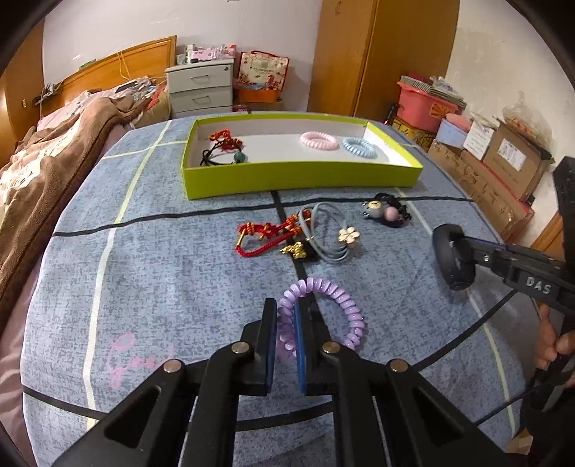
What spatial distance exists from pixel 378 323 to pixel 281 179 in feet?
0.485

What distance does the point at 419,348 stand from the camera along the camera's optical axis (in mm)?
120

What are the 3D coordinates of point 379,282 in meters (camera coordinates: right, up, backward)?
(0.072, -0.026, -0.154)

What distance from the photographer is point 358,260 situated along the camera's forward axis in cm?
16.5

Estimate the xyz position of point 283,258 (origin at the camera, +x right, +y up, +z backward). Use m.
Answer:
(-0.001, -0.008, -0.160)

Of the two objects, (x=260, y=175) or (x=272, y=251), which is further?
(x=260, y=175)

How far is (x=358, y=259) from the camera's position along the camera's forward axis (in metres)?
0.167

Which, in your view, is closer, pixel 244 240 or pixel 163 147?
pixel 244 240

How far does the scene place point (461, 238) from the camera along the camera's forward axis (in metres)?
0.148

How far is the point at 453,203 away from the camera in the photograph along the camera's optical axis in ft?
0.799

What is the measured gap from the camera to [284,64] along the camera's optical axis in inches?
45.62

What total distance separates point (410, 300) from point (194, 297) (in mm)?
156

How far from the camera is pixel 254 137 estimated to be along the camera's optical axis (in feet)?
0.948

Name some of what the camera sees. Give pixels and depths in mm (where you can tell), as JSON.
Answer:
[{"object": "flower", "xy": [348, 236], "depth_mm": 162}, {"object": "green tray", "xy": [302, 177], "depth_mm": 204}, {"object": "pink bin", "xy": [424, 104], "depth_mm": 718}, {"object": "purple coil hair tie", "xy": [345, 305]}, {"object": "blue coil tie", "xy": [359, 146]}, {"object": "brown quilt", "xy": [47, 161]}]

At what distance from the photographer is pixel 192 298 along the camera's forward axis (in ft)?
0.436

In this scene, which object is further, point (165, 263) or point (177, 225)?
point (177, 225)

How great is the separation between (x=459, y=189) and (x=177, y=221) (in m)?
0.412

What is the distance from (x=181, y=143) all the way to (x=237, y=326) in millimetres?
270
